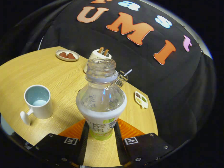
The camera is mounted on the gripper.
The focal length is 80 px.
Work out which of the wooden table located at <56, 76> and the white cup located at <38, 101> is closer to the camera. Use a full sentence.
Weighing the wooden table located at <56, 76> against the white cup located at <38, 101> for camera distance, the nearer is the white cup.
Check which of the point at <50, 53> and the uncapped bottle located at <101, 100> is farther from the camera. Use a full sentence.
Out of the point at <50, 53> and the uncapped bottle located at <101, 100>, the one further from the camera is the point at <50, 53>.
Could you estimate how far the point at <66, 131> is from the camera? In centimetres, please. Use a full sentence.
The range from the camera to the point at <66, 131> is 8.1 cm.
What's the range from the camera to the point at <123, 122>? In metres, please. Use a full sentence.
In camera coordinates, the point at <123, 122> has a depth of 0.124 m.
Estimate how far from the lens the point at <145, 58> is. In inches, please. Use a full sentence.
In camera coordinates, the point at <145, 58> has a depth of 24.4 in.
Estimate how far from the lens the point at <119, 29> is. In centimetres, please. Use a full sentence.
The point at <119, 29> has a depth from the camera of 51.3 cm.
